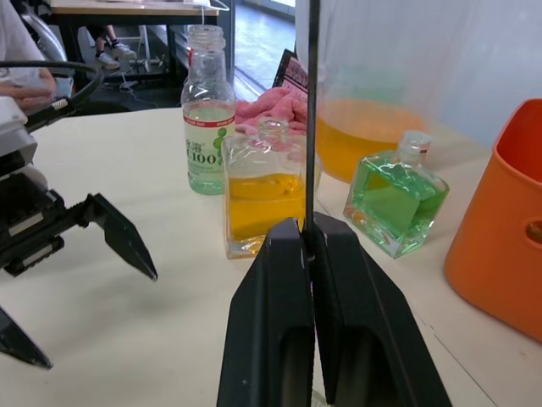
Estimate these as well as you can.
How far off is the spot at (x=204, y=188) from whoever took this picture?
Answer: 43.6 cm
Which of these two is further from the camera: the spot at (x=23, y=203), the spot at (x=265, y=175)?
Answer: the spot at (x=265, y=175)
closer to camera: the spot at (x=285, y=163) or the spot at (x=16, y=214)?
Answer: the spot at (x=16, y=214)
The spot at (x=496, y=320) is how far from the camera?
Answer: 32.0 cm
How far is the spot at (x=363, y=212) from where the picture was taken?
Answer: 40.3 cm
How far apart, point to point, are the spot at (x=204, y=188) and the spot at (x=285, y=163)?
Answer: 15.9 cm
